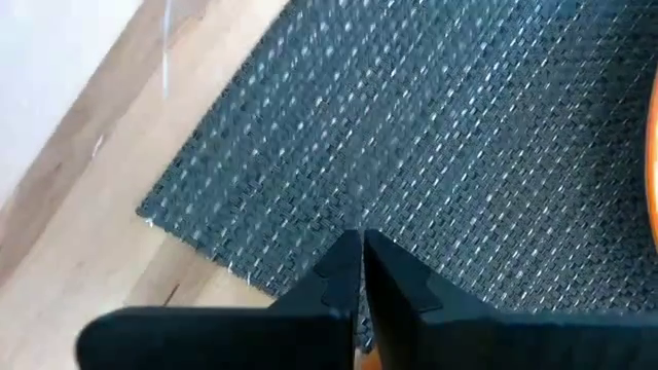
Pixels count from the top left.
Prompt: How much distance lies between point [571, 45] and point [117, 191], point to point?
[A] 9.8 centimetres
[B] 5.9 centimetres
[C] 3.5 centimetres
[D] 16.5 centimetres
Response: [D] 16.5 centimetres

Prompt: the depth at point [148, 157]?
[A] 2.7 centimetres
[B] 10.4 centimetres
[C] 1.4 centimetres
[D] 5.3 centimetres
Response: [B] 10.4 centimetres

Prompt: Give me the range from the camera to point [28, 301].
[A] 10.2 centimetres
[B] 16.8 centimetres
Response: [A] 10.2 centimetres

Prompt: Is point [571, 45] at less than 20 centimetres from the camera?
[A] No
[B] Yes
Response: [B] Yes

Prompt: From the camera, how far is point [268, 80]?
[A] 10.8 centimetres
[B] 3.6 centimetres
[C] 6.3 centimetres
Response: [A] 10.8 centimetres

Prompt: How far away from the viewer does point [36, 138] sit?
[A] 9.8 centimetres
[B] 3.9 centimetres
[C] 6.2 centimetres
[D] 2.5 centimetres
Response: [A] 9.8 centimetres

